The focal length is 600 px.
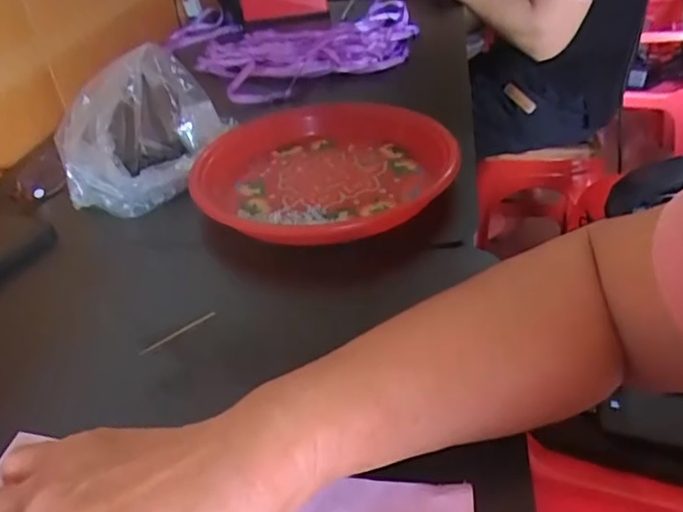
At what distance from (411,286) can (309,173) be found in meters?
0.171

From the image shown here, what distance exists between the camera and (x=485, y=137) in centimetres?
115.8

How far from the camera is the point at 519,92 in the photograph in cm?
110.2

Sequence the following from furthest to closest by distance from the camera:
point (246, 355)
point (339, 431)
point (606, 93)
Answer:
point (606, 93) > point (246, 355) > point (339, 431)

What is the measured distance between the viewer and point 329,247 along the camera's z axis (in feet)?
1.516

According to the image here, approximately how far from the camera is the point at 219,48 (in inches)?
33.41

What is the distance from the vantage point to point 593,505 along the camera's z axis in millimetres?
600

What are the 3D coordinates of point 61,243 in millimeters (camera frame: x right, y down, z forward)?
(-240, -11, 512)

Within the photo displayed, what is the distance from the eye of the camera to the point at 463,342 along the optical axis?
288 mm

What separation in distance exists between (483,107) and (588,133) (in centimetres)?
22.3

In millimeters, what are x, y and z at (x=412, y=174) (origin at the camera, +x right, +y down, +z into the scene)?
(65, -75, 548)

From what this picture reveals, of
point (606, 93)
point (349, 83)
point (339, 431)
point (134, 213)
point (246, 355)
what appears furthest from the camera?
point (606, 93)

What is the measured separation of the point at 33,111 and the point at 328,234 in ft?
1.625

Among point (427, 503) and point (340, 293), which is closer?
point (427, 503)

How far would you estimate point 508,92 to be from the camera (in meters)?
1.103

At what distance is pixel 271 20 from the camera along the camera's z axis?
1000 millimetres

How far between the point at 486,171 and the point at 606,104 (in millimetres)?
262

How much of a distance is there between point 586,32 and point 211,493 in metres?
1.043

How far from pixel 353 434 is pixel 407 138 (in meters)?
0.375

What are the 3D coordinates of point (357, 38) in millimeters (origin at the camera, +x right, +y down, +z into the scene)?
(22, -305, 838)

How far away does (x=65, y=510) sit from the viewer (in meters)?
0.206

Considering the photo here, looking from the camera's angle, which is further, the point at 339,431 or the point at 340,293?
the point at 340,293

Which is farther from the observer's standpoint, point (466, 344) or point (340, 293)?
point (340, 293)
